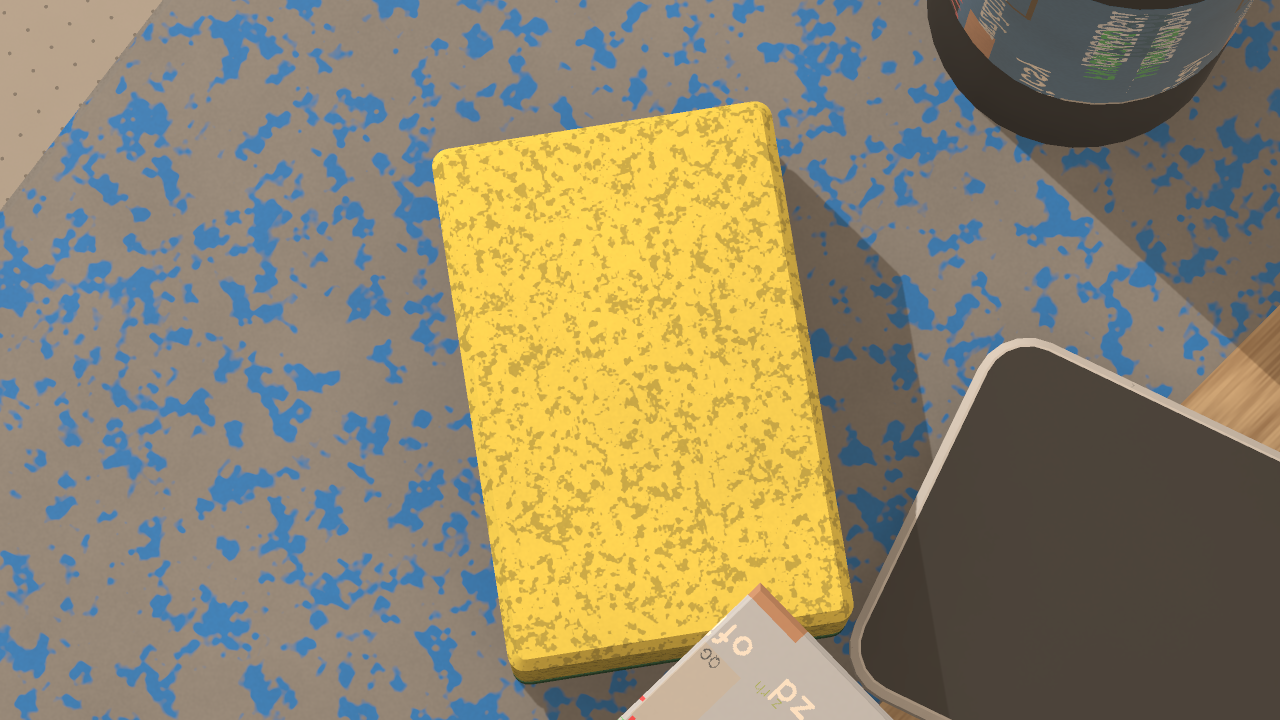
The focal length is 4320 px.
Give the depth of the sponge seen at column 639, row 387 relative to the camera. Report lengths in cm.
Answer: approximately 81.1 cm
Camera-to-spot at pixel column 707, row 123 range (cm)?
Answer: approximately 81.9 cm
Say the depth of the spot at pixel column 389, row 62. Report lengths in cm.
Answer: approximately 85.5 cm
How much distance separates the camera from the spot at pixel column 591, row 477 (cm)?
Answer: approximately 80.8 cm
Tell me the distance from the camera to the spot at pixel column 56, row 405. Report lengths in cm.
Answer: approximately 84.4 cm
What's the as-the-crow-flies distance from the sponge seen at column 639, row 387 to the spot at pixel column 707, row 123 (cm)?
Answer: approximately 5.2 cm
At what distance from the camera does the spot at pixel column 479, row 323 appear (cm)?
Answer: approximately 81.3 cm
